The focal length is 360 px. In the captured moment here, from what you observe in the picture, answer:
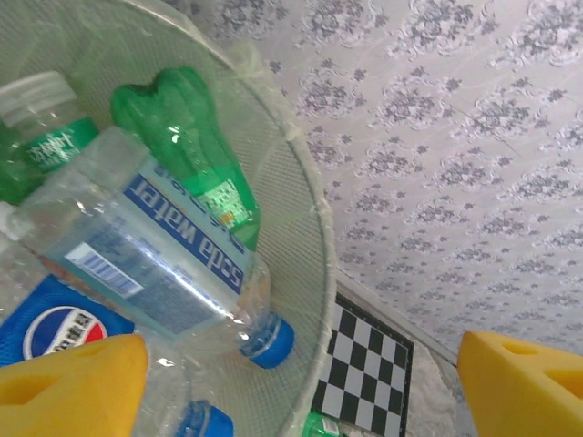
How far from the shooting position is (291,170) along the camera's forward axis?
0.252 metres

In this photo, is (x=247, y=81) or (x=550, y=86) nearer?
(x=247, y=81)

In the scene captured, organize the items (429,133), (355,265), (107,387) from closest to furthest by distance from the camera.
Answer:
(107,387)
(429,133)
(355,265)

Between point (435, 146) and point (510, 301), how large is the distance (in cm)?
40.2

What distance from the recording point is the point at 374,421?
1.916 ft

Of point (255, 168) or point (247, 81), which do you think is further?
point (255, 168)

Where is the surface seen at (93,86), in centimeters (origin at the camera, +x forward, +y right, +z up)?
(23.3, -13.3, 8.8)

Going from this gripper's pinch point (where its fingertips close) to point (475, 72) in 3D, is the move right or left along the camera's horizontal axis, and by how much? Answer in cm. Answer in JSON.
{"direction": "right", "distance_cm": 15.9}

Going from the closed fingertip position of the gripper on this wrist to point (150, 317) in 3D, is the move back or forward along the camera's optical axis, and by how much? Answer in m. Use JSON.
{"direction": "forward", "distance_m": 0.080}

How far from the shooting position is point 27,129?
0.655 feet

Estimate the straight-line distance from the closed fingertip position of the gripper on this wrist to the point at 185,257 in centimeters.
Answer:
9.3

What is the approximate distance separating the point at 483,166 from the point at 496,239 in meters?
0.152

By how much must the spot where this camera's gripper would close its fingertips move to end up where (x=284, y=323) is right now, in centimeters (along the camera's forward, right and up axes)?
(14.1, -0.9, -3.3)

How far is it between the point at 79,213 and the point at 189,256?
0.163ft

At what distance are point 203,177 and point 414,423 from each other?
730 mm

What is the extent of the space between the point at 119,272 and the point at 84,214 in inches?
1.15

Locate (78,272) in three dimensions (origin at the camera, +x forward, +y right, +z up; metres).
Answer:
(0.154, -0.095, -0.023)

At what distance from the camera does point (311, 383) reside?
0.675ft

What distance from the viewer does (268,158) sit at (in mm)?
255

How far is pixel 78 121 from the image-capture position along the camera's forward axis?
8.34 inches

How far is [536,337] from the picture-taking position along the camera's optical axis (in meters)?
0.723

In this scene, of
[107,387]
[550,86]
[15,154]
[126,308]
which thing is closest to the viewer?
[107,387]

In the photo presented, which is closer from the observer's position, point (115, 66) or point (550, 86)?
point (115, 66)

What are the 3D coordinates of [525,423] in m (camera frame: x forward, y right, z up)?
(0.067, 0.043, -0.039)

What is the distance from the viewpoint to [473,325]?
755 mm

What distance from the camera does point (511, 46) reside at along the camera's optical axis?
0.951ft

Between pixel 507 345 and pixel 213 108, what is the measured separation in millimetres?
205
